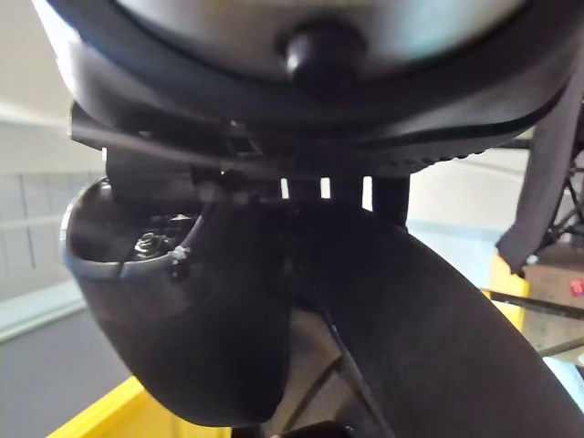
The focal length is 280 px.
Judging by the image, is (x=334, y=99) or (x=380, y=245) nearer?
(x=334, y=99)

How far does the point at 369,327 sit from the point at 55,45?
71mm

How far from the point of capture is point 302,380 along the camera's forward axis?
0.061m

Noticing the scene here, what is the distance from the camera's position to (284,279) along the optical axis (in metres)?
0.063

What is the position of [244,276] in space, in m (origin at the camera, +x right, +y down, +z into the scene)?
(-0.013, 0.013, 0.065)

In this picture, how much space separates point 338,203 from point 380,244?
17 millimetres

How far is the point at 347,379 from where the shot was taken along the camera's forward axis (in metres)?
0.050

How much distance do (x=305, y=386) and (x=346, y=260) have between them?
0.093 ft

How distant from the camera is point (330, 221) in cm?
7.1

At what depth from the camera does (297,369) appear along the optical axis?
63 mm

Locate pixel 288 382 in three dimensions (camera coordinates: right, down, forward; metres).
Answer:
(-0.002, 0.039, 0.067)

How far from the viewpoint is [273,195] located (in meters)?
0.074

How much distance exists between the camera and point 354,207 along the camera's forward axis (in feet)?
0.251

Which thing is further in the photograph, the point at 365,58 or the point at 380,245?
the point at 380,245

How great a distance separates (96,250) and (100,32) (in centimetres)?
3.8

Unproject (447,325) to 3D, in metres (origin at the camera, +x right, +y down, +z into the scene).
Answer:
(0.031, 0.021, 0.056)

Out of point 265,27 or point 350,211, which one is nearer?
point 265,27

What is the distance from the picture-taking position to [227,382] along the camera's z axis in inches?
2.56

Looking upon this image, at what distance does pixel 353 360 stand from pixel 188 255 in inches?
1.36

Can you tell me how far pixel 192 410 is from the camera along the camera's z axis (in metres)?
0.061
